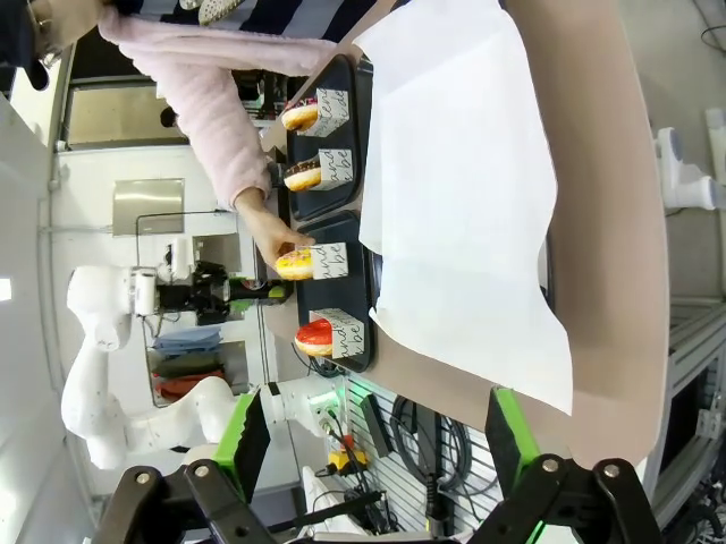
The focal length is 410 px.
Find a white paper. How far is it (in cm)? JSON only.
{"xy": [329, 255], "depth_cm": 62.5}
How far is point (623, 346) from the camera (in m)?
0.27
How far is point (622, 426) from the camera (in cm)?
26.4
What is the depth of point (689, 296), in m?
0.87
